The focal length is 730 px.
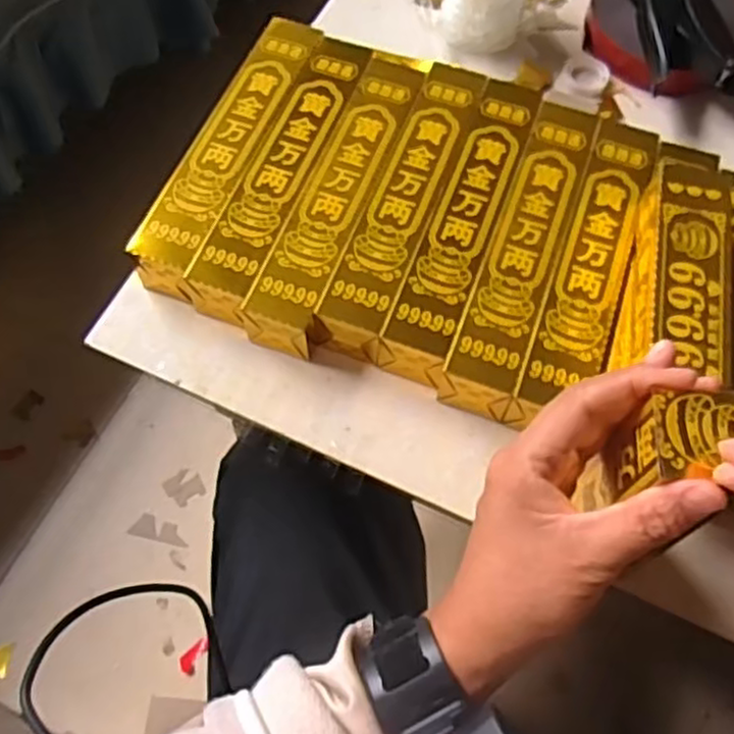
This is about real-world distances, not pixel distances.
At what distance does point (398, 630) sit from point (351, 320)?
0.186 meters

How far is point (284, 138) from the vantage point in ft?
1.657

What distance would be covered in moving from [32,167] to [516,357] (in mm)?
857

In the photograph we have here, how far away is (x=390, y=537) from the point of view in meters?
0.541

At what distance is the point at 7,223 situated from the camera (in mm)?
1003

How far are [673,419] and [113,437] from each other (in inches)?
33.13

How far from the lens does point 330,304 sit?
45.2 centimetres

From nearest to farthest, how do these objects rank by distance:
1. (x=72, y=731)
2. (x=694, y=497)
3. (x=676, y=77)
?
(x=694, y=497)
(x=676, y=77)
(x=72, y=731)

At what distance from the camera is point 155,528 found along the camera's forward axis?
95.3 centimetres

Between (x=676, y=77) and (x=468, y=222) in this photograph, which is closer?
(x=468, y=222)

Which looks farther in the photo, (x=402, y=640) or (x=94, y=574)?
(x=94, y=574)

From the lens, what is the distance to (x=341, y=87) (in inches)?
20.71

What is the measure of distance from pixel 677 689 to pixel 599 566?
2.159ft

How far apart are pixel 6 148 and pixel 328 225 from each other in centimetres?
66.3

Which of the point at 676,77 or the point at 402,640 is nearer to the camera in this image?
the point at 402,640

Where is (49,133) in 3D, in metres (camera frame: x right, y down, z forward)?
(-0.438, -0.323, 0.996)

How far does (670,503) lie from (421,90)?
1.155ft

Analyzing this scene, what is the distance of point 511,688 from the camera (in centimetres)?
87.0

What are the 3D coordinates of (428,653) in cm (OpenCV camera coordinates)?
(2.7, 12.5, 32.4)

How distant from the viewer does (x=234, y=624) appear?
50.6 centimetres

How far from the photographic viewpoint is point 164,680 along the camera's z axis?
879mm

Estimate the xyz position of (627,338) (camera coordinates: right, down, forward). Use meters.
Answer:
(0.154, -0.017, 0.438)

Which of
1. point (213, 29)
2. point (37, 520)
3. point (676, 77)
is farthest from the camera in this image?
point (213, 29)
